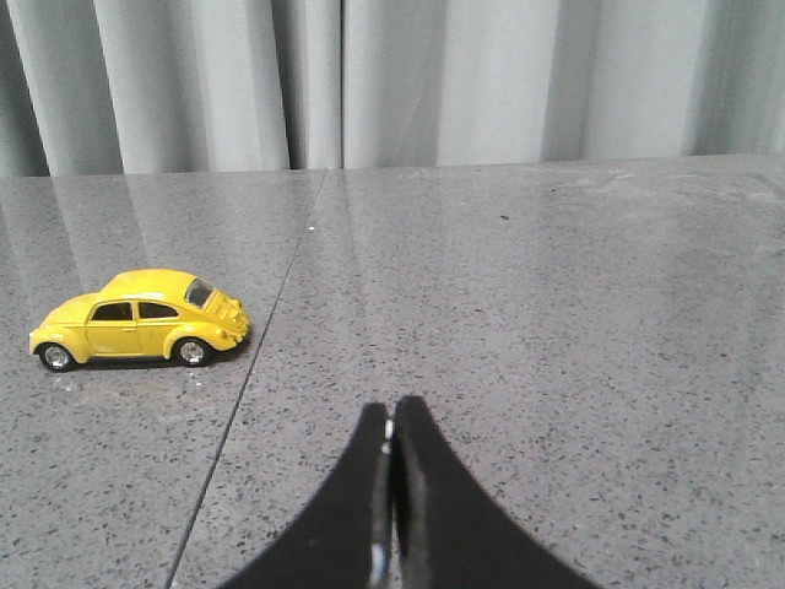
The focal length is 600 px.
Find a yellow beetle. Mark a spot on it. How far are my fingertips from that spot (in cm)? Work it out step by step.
Where the fingertips would meet: pixel (404, 446), depth ≈ 11.7 cm
Yellow beetle: pixel (151, 313), depth ≈ 30.5 cm
Forward = object depth − fingertip depth = 30.5 − 11.7 = 18.8 cm
Right of the fingertips ≈ -12.2 cm
Down from the fingertips ≈ -1.5 cm
Total distance = √(forward² + right² + down²) = √(18.8² + (-12.2)² + (-1.5)²) = 22.5 cm
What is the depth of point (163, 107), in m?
0.679
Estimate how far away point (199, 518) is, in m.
0.218
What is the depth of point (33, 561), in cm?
20.2
